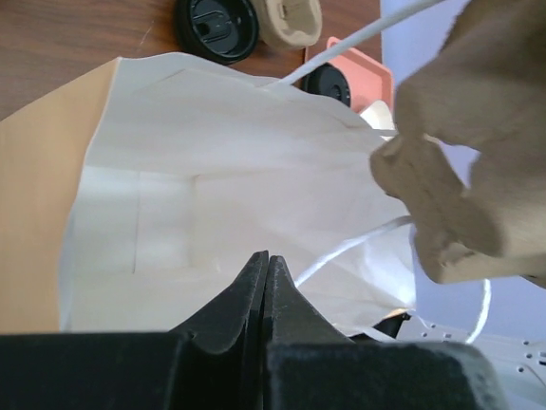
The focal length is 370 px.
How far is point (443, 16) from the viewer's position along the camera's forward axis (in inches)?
28.60

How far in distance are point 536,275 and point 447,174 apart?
57 mm

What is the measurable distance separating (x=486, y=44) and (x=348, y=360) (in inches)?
4.18

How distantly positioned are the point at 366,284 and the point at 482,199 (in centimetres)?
17.5

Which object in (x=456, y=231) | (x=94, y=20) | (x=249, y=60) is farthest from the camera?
(x=249, y=60)

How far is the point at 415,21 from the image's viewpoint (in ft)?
2.521

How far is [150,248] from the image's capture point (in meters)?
0.388

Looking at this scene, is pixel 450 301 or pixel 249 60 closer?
pixel 249 60

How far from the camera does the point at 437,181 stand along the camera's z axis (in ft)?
0.355

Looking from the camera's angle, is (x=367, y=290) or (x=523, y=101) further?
(x=367, y=290)

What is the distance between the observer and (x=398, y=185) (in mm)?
135

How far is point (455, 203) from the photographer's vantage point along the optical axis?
0.103 meters

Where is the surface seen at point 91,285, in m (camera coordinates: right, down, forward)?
(-0.166, 0.074, 0.346)

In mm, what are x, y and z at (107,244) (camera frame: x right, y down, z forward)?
(-157, 37, 359)

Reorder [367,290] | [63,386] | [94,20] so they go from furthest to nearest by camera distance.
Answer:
1. [94,20]
2. [367,290]
3. [63,386]

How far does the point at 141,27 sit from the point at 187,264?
25.5 cm

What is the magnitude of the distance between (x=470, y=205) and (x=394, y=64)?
808 mm

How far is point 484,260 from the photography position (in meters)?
0.119

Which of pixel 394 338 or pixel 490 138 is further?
pixel 394 338

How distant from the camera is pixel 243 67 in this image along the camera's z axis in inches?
19.13

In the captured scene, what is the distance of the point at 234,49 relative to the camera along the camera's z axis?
42.5 cm

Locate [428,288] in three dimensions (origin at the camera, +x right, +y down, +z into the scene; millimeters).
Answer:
(347, 185, 808)

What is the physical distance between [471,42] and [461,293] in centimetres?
77.4
